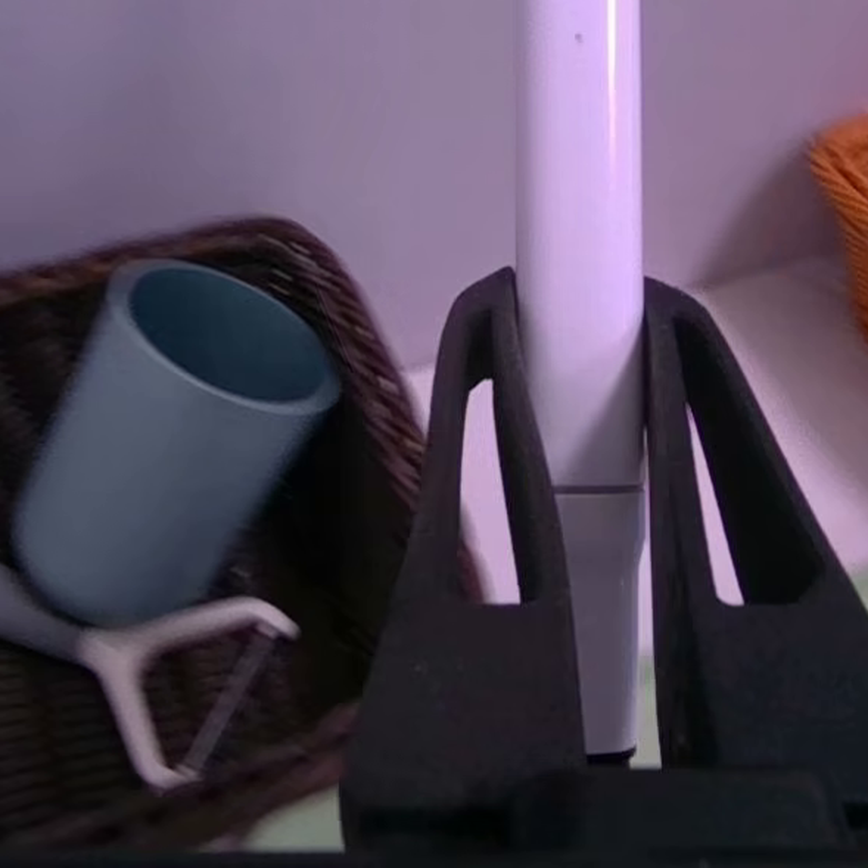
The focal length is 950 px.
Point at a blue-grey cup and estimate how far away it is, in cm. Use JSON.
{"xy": [173, 445], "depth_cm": 26.8}
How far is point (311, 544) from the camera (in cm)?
35.0
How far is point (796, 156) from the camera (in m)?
0.434
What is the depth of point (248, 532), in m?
0.357
